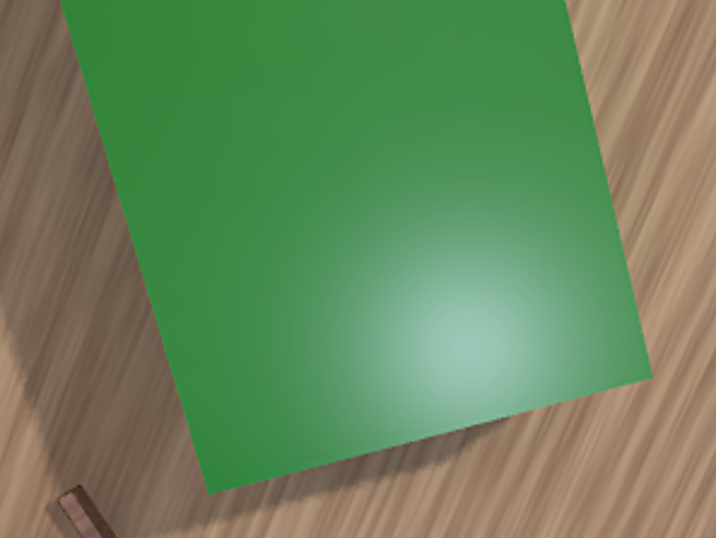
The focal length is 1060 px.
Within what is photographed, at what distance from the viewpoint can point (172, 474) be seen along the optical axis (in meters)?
0.120

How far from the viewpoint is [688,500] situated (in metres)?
0.119

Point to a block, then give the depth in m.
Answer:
[336,112], 0.097 m

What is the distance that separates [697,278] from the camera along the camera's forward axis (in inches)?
4.63

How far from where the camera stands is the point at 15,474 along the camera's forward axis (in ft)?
0.397
